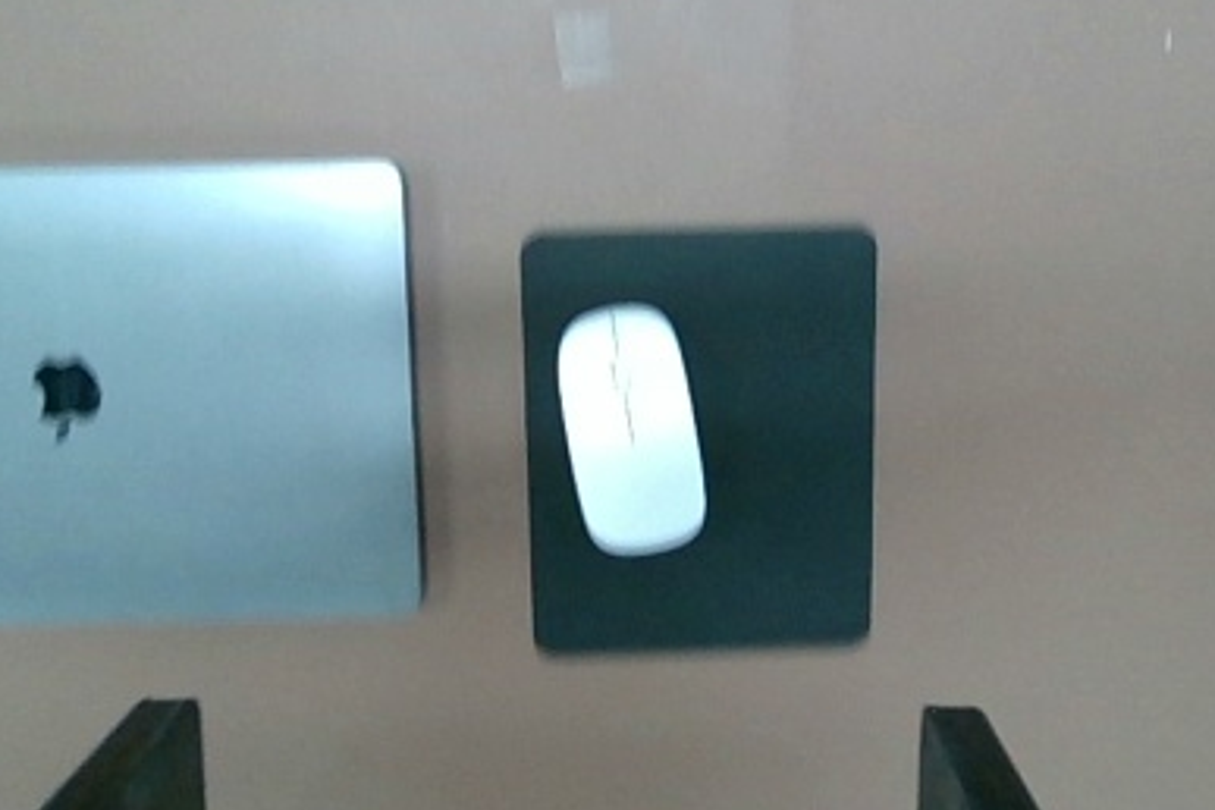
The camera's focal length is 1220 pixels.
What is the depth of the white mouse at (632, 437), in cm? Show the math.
Real size ≈ 11.8 cm
Edge pixels: (608, 305), (653, 553)
Size in pixels = √((653 − 608)² + (553 − 305)²) = 252 px
Depth = focal length × real size ÷ size in pixels = 1220 × 11.8 ÷ 252 = 57.1 cm
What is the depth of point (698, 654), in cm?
59.6
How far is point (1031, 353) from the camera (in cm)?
57.5
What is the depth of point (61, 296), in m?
0.546
